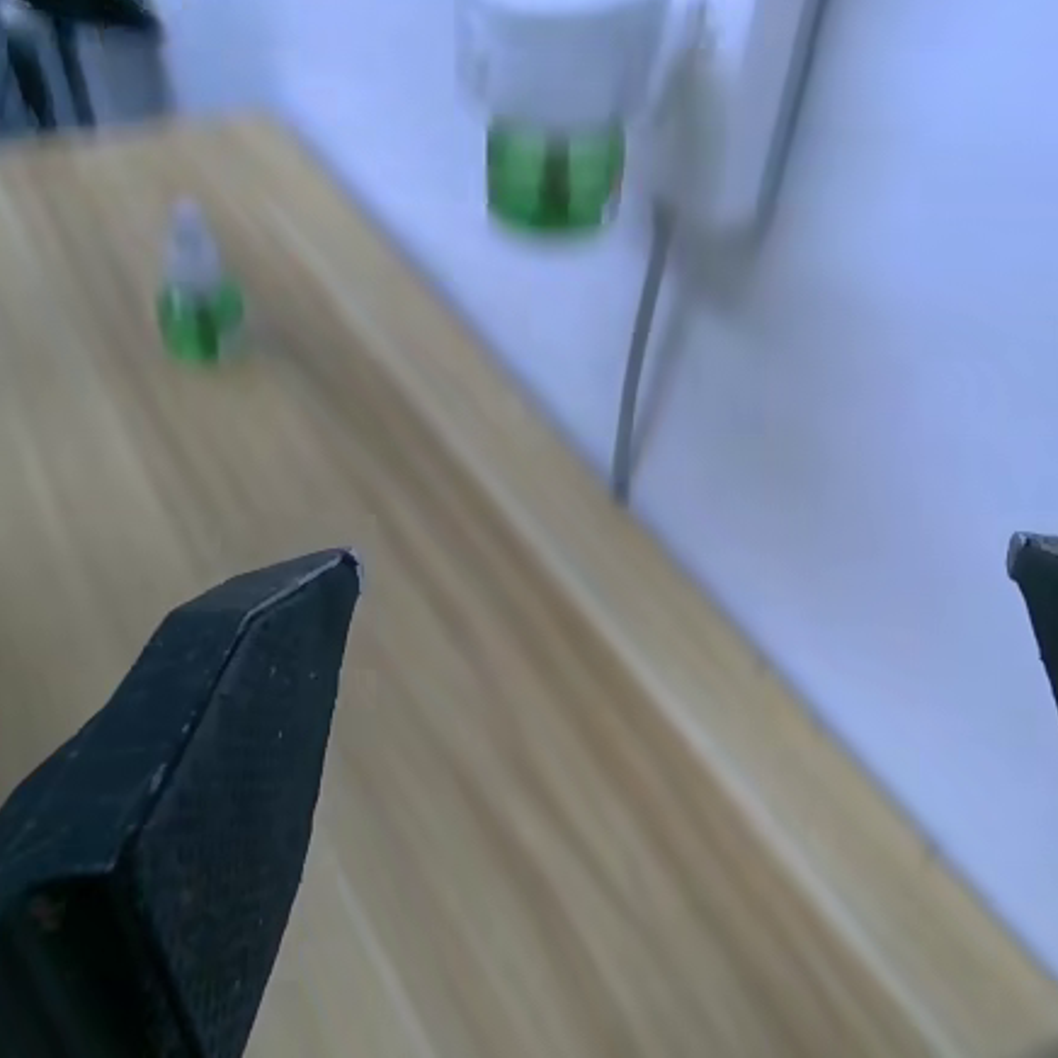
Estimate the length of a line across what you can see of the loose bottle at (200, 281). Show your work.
True size ≈ 3.6 cm
Edge pixels: (161, 281), (234, 281)
Size in pixels = 234 − 161 = 73 px
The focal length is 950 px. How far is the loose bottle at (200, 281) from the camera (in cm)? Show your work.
Depth = focal length × true size ÷ size in pixels = 950 × 3.6 ÷ 73 = 46.8 cm
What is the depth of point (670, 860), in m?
0.357
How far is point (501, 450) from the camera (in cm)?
49.8
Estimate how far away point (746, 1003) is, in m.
0.325
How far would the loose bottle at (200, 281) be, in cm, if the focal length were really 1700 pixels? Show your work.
Depth = focal length × true size ÷ size in pixels = 1700 × 3.6 ÷ 73 = 83.8 cm
